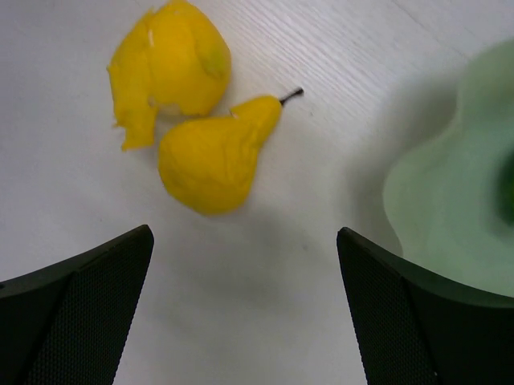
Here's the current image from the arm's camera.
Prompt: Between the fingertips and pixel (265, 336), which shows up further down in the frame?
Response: pixel (265, 336)

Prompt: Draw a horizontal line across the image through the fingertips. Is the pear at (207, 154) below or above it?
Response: above

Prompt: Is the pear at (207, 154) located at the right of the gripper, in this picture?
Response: no

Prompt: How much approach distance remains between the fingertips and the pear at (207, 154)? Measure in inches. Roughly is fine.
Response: about 2 inches

